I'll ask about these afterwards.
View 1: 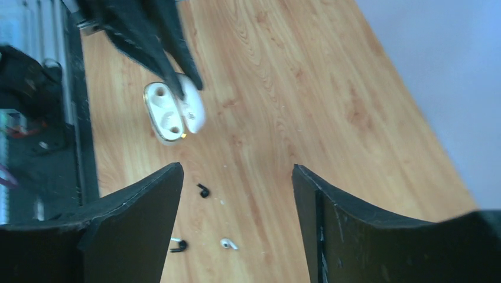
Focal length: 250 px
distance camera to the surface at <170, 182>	125 millimetres
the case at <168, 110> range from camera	205 millimetres
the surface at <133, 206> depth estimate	87 millimetres
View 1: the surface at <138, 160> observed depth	495 millimetres
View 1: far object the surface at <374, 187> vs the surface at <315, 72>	the surface at <315, 72>
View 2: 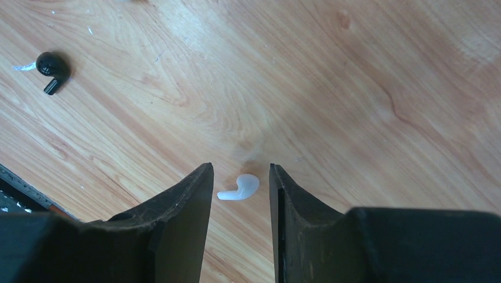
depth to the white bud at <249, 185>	173 millimetres
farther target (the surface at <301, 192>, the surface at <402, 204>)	the surface at <402, 204>
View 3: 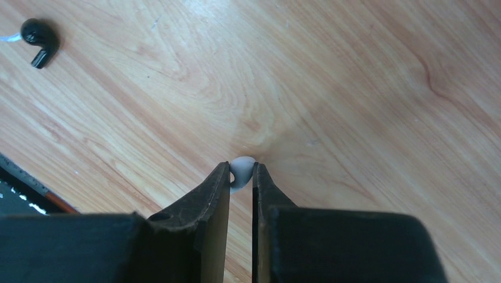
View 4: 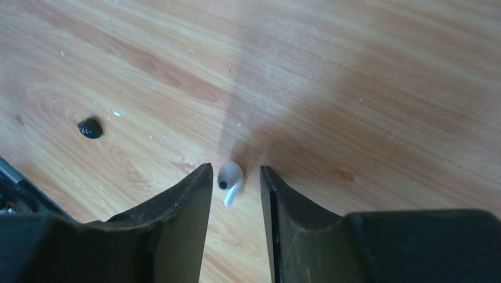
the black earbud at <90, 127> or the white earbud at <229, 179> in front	the white earbud
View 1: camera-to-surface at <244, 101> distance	558 millimetres
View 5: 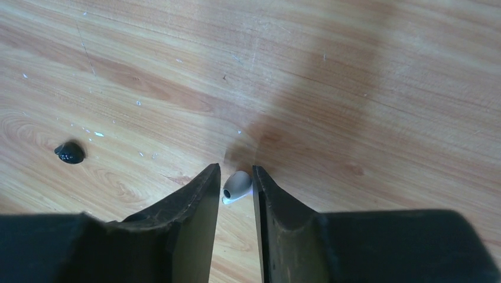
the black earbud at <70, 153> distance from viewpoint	197 millimetres
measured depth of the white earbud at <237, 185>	150 millimetres
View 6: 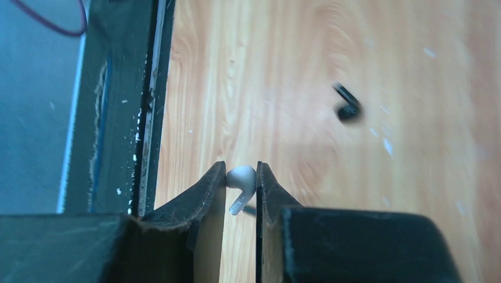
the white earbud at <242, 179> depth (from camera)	132 millimetres
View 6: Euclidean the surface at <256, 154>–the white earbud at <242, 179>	88 millimetres
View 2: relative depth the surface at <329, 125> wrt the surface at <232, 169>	-26 millimetres
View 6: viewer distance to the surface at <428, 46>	174 millimetres
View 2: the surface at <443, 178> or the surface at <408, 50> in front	the surface at <408, 50>
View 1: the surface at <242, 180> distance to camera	496 millimetres
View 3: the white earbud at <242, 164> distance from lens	149 millimetres
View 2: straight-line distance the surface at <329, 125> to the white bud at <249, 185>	65 millimetres
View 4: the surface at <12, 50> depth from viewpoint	248 millimetres
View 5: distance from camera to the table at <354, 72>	108 millimetres
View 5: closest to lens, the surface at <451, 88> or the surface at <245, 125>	the surface at <451, 88>
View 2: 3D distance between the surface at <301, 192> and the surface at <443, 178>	111 millimetres
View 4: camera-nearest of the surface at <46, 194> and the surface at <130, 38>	the surface at <130, 38>
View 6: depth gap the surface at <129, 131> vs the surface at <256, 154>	72 millimetres
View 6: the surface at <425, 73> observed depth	172 millimetres
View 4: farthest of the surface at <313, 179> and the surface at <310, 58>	the surface at <313, 179>
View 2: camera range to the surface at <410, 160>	151 millimetres
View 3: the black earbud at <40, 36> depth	143 millimetres
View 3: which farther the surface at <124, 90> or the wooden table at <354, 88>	the surface at <124, 90>
